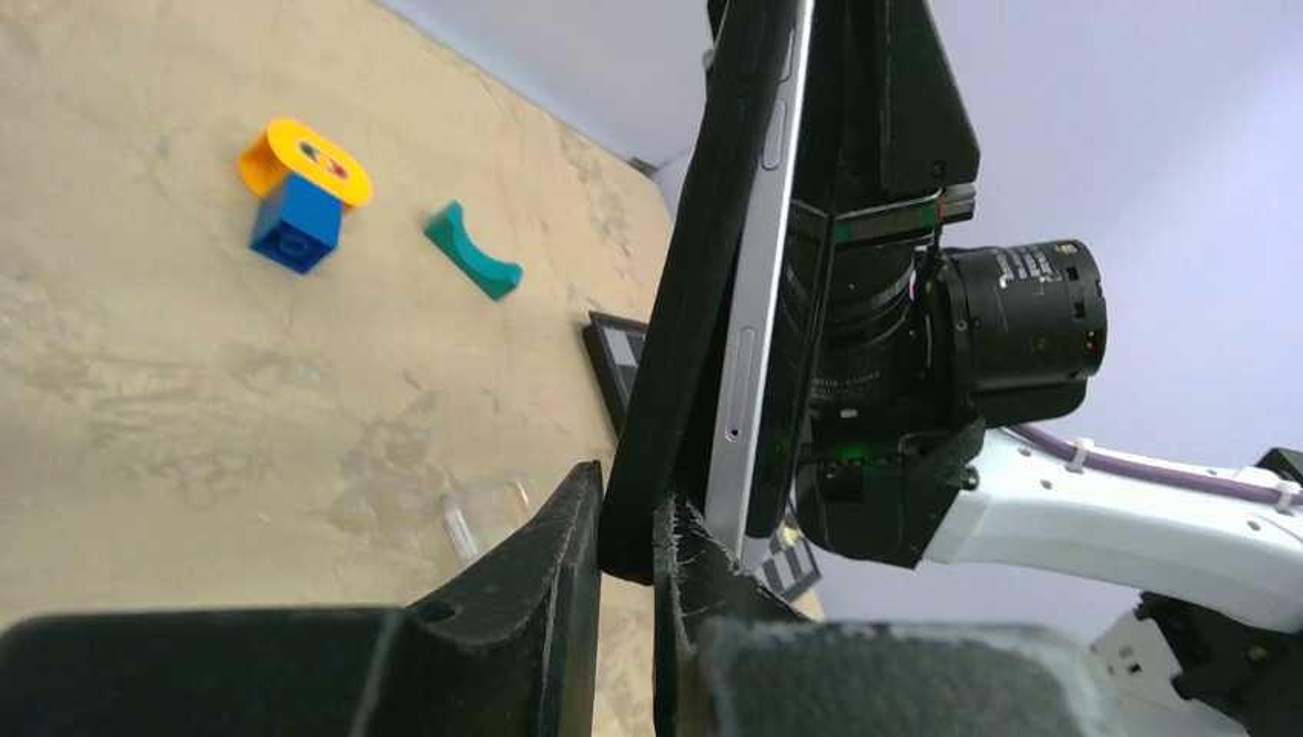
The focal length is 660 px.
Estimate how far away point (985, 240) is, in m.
0.779
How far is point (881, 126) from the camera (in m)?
0.164
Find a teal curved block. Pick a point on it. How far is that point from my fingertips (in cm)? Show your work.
Where the fingertips would meet: pixel (625, 483), depth ≈ 14.8 cm
Teal curved block: pixel (495, 275), depth ≈ 50.5 cm
Forward = object depth − fingertip depth = 50.5 − 14.8 = 35.7 cm
Right of the fingertips ≈ -11.9 cm
Down from the fingertips ≈ -10.0 cm
Straight-line distance = √(forward² + right² + down²) = √(35.7² + (-11.9)² + (-10.0)²) = 38.9 cm
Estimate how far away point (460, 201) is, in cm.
53.7
